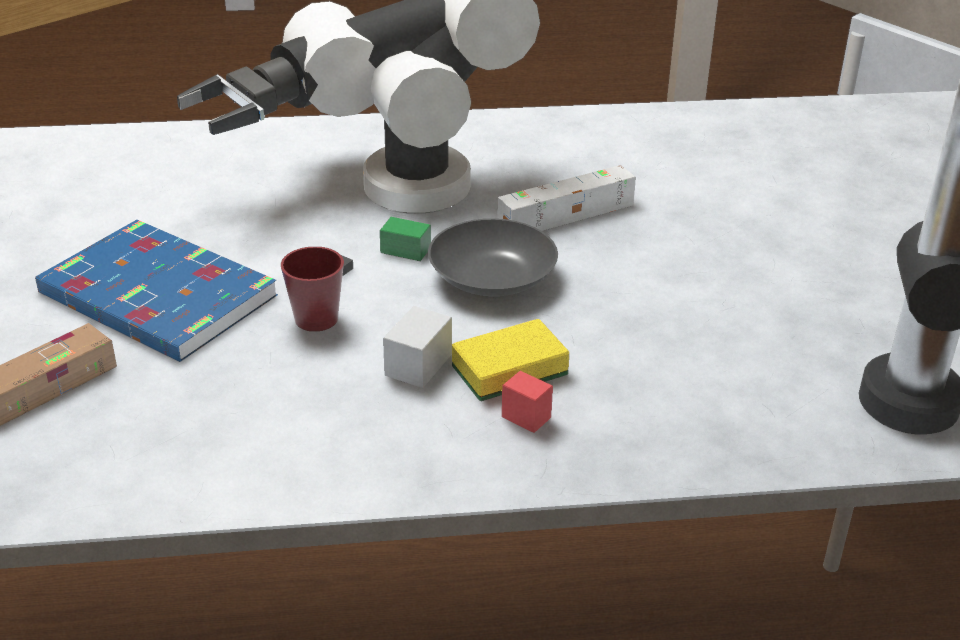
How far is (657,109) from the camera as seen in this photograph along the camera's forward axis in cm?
191.5

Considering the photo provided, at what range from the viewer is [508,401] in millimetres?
1309

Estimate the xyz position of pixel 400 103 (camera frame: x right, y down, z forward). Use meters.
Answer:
(-0.098, -0.266, 1.567)

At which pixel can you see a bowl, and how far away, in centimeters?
(492, 256), 157.2 centimeters

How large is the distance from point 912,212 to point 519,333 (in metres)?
0.618

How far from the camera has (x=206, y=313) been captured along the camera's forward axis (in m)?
1.436

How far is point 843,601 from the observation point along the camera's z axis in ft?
7.531

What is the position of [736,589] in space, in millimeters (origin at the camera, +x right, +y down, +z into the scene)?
(466, 489, 2316)

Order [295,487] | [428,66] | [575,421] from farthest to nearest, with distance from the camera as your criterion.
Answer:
[428,66] > [575,421] > [295,487]

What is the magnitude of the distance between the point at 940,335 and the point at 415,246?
24.37 inches

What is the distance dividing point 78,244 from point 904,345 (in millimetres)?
984

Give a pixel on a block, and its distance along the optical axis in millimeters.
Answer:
(527, 401), 1291 millimeters

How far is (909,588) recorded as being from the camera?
232.3cm

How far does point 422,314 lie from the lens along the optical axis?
138.7cm

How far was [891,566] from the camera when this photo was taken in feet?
7.764

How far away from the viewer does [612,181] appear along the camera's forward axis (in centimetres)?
164.6

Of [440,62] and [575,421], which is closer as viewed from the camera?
[575,421]

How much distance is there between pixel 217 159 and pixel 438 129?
1.161ft

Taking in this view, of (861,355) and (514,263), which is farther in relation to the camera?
(514,263)
